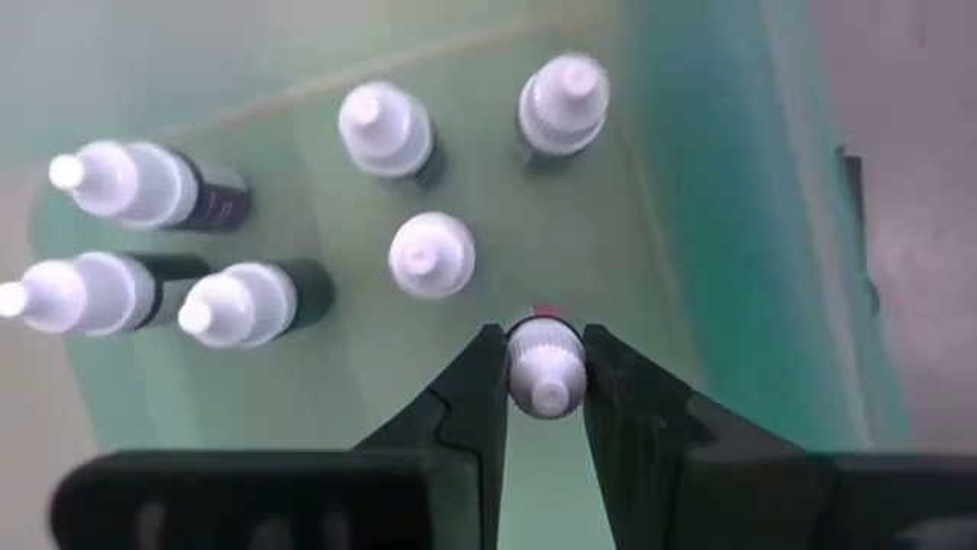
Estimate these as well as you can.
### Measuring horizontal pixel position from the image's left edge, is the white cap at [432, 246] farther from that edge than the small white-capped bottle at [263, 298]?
yes

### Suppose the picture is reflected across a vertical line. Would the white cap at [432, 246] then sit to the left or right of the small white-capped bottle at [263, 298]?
left

